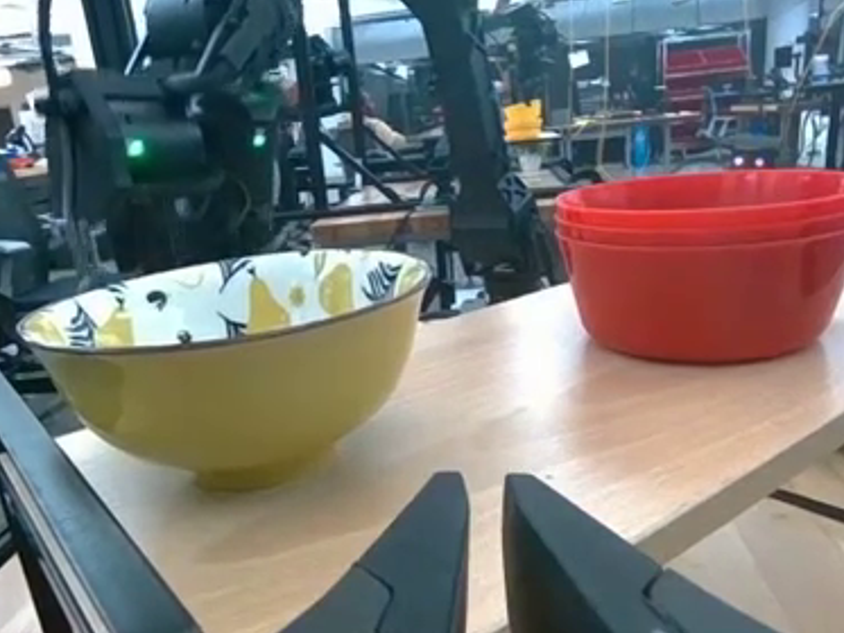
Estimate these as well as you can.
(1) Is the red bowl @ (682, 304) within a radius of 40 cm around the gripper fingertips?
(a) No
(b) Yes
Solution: (b)
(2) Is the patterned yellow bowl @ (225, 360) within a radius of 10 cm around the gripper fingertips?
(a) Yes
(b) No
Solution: (a)
